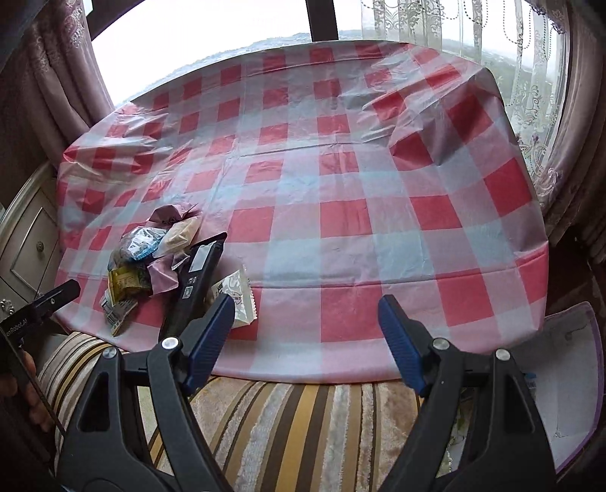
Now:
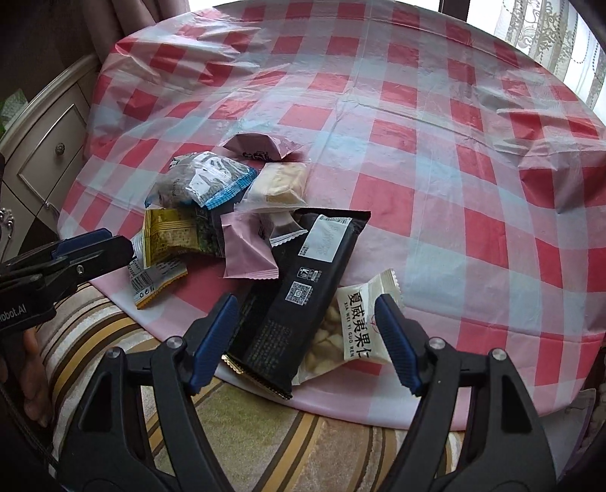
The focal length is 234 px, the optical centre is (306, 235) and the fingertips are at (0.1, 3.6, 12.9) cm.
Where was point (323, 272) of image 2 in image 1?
[198, 276]
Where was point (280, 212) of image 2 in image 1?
[178, 250]
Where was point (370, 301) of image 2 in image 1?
[230, 287]
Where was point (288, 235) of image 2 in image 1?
[180, 261]
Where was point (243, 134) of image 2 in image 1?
[159, 208]
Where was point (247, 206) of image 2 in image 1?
[159, 252]
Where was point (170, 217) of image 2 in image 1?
[122, 271]
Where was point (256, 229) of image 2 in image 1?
[167, 265]
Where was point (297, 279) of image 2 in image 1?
[187, 285]
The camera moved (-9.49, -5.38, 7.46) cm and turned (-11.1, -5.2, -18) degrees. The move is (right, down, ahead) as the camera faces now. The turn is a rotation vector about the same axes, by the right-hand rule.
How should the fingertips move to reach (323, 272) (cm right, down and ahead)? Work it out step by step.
In image 1: (198, 276)
Lens distortion: too large to triangulate
Depth ≈ 13.6 cm
Right of the camera = (x − centre x) × depth ÷ focal length = (323 − 306) × 13.6 ÷ 234 = 1.0 cm
Down from the camera = (y − centre y) × depth ÷ focal length = (272 − 235) × 13.6 ÷ 234 = 2.2 cm
Offset = (right, down, depth) − fingertips = (1.0, 2.2, 13.6) − (0.1, 3.6, 12.9) = (0.9, -1.4, 0.7) cm
Would the fingertips close on that exact spot? maybe
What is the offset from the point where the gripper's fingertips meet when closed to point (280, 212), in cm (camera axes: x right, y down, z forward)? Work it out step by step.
In image 1: (178, 250)
Lens distortion: too large to triangulate
Depth ≈ 15.9 cm
Right of the camera = (x − centre x) × depth ÷ focal length = (280 − 306) × 15.9 ÷ 234 = -1.8 cm
Down from the camera = (y − centre y) × depth ÷ focal length = (212 − 235) × 15.9 ÷ 234 = -1.6 cm
Offset = (right, down, depth) − fingertips = (-1.8, -1.6, 15.9) − (0.1, 3.6, 12.9) = (-1.9, -5.2, 3.0) cm
Would the fingertips close on that exact spot? no
